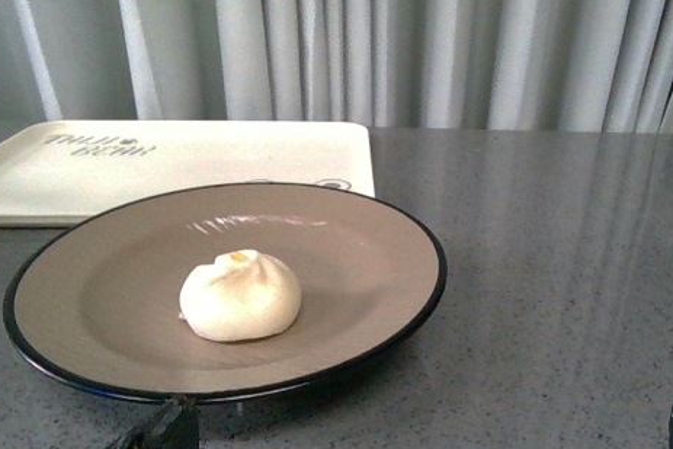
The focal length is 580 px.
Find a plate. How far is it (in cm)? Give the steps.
Position in the image: (101, 323)
Opposite edges: (4, 324), (445, 263)
Size in the image = √((445 − 4)² + (324 − 263)²) = 445 px
Actual size ≈ 20.9 cm
Distance from the camera = focal length × actual size ÷ size in the image = 580 × 20.9 ÷ 445 = 27.2 cm
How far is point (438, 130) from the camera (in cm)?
71.8
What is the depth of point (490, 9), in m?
0.683
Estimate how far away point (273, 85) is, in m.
0.704
